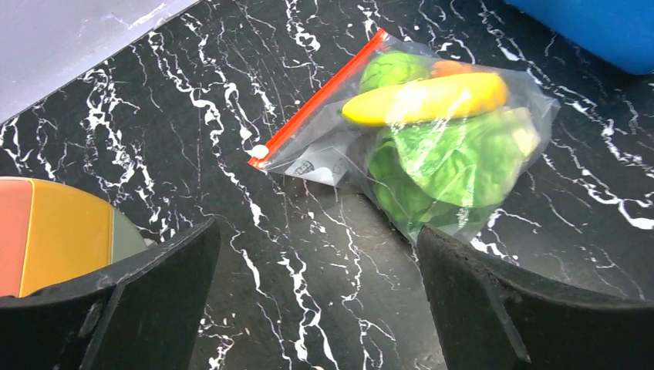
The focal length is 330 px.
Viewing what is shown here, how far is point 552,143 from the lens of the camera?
1.217ft

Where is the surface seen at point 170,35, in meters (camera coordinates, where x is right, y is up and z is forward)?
(-0.233, 0.237, 0.513)

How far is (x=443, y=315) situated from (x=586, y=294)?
0.168 feet

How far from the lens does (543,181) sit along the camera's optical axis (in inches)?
14.21

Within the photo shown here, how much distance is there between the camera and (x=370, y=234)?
0.375 meters

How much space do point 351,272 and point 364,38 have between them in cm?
31.0

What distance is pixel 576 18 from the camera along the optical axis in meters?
0.366

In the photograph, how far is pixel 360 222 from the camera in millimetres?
381

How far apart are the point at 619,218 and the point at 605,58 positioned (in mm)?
187

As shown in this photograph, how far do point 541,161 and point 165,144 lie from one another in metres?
0.468

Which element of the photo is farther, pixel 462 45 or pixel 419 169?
pixel 462 45

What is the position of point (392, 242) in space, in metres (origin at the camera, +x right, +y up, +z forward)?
(0.080, -0.060, 0.369)

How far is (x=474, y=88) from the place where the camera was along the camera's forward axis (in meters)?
0.282

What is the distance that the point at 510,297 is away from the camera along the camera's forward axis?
0.076 metres

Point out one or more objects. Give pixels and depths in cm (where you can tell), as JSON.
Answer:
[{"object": "big green cabbage leaf", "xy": [456, 158], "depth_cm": 26.9}, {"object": "white slider", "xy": [260, 151]}]

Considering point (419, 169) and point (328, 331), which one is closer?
point (419, 169)

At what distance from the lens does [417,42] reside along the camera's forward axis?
43.4cm
